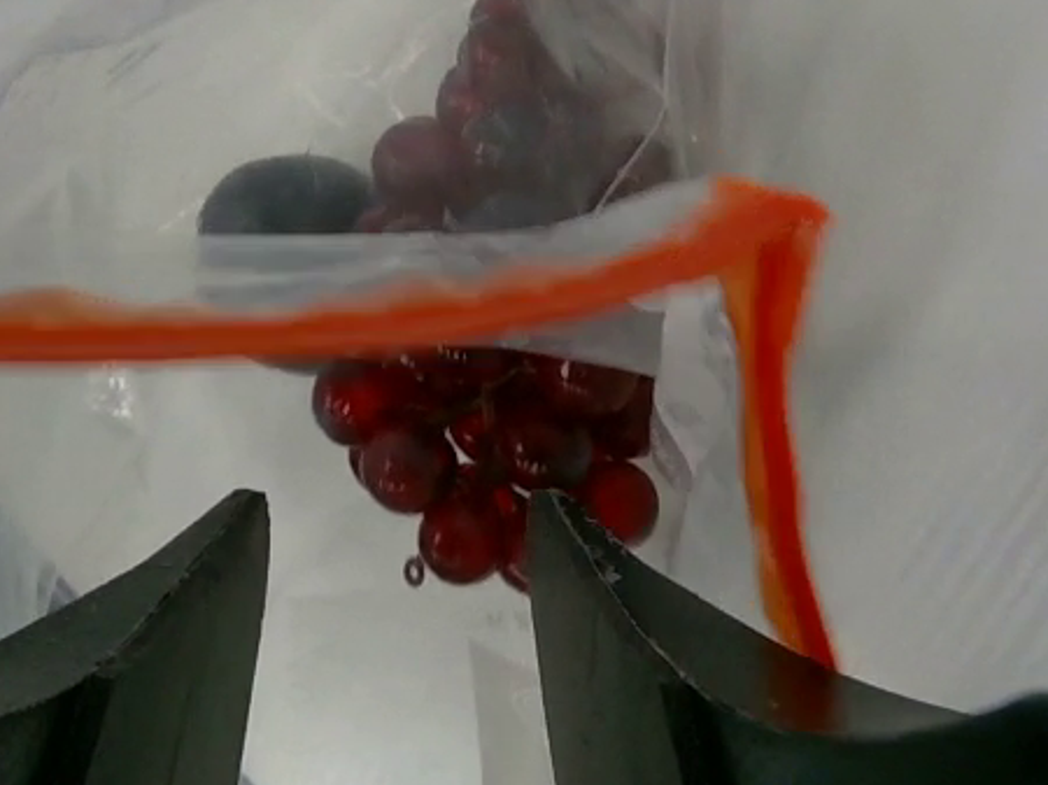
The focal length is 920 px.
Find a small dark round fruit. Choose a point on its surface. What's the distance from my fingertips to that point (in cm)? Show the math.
Where the fingertips would meet: at (396, 509), depth ≈ 14.9 cm
Small dark round fruit: at (618, 494), depth ≈ 19.9 cm
Forward = object depth - fingertip depth = 19.9 - 14.9 = 5.0 cm
Right of the fingertips ≈ 4.7 cm
Down from the fingertips ≈ 0.4 cm
Total distance = √(forward² + right² + down²) = √(5.0² + 4.7² + 0.4²) = 6.9 cm
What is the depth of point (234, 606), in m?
0.12
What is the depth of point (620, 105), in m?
0.23
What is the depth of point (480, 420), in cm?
19.8
